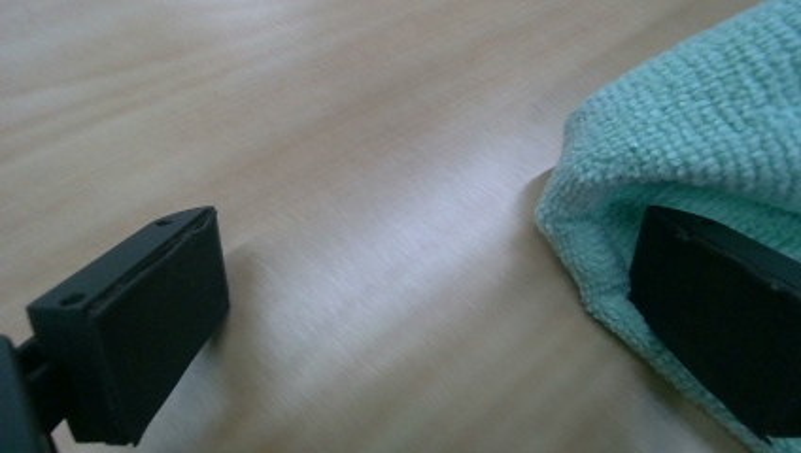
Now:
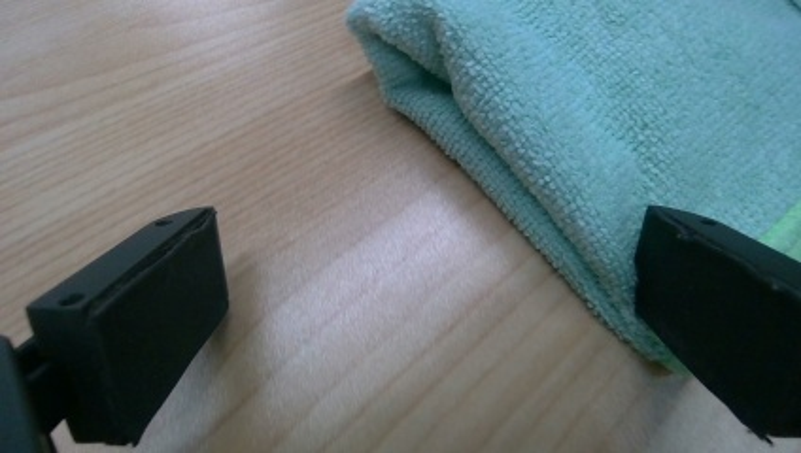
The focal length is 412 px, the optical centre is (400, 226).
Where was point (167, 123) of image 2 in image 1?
[237, 112]
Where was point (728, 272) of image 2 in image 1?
on the gripper
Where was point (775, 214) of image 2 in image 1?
out of view
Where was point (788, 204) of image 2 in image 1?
out of view
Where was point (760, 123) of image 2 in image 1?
out of view
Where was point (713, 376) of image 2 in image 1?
on the gripper
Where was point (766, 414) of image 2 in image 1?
on the gripper
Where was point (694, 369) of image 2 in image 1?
on the gripper
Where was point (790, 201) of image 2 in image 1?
out of view
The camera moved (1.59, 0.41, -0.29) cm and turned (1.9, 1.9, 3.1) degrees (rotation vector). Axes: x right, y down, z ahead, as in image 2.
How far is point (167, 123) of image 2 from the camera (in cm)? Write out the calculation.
Same point in image 1: (237, 112)
Lens distortion: small
Corrected for the turn = (237, 112) rotated by (-1.9, -1.9, -3.1) degrees = (217, 134)
Parallax in x = 217 - 167 = 50 px
Pixels from centre = 217 - 400 = -183 px
Depth = (focal length * move right - pixels from centre * move ahead) / parallax = (412 * 1.59 - (-183) * (-0.29)) / 50 = (655.08 - 53.07) / 50 = 602.01 / 50 = 12.0 cm
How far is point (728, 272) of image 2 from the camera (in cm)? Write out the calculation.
Same point in image 1: it moves with the camera, so can't triangulate
Depth ~ 6.5 cm
